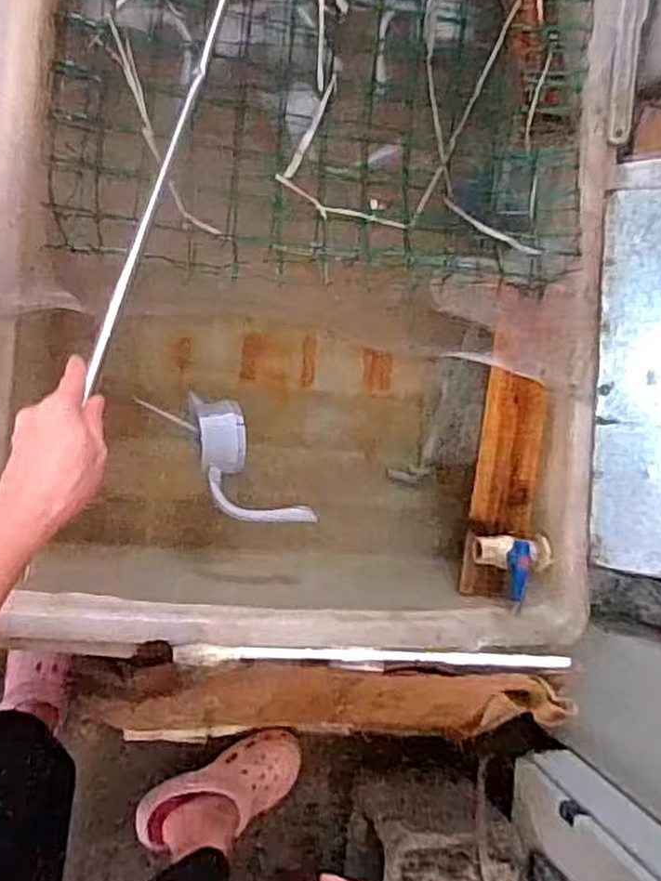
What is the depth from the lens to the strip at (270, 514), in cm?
93.3
